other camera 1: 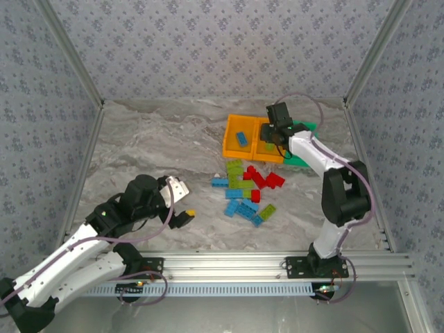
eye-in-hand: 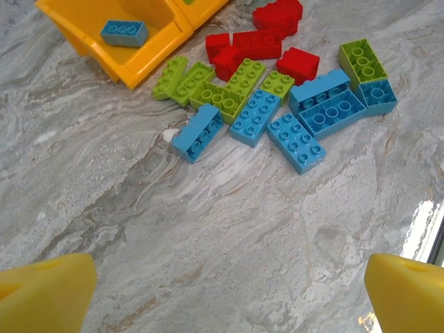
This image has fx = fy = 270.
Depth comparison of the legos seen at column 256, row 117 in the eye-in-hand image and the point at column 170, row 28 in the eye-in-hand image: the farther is the point at column 170, row 28 in the eye-in-hand image.
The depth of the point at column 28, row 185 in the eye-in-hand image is 34 centimeters.
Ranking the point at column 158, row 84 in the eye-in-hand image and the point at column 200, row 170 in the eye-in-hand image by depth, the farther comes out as the point at column 158, row 84 in the eye-in-hand image.
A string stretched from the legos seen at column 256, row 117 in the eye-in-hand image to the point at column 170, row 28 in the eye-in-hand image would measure 17 centimeters.
